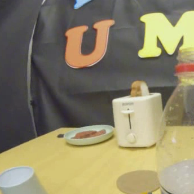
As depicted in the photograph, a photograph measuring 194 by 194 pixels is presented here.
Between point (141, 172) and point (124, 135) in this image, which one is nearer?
point (141, 172)

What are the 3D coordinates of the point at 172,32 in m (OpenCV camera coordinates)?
(0.333, -0.373, 0.820)

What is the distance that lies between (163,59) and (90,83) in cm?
40.6

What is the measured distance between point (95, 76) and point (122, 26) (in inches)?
13.44

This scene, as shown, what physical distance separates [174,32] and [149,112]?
557mm

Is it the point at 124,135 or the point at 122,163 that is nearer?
the point at 122,163

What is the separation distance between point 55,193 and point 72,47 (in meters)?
0.976

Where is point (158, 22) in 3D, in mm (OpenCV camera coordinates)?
(267, -447, 864)

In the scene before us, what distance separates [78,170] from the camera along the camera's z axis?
16.09 inches

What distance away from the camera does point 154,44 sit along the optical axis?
2.824 ft

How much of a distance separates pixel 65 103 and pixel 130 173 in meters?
0.826

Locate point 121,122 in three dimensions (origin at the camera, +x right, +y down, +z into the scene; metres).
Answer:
(0.073, 0.086, 0.543)

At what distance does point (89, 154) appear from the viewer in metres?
0.513

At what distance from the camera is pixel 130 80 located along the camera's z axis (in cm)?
90.4

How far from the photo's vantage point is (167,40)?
830 millimetres

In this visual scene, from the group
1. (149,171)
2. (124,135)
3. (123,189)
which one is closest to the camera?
(123,189)

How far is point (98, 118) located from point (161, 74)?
16.16 inches

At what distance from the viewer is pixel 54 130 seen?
117.0 centimetres

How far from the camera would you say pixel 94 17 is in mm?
1083

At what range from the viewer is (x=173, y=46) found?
31.91 inches

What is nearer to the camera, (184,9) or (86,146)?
(86,146)

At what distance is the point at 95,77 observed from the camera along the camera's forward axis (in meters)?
1.013

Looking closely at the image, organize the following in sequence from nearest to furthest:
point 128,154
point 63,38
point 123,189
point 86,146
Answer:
point 123,189 → point 128,154 → point 86,146 → point 63,38
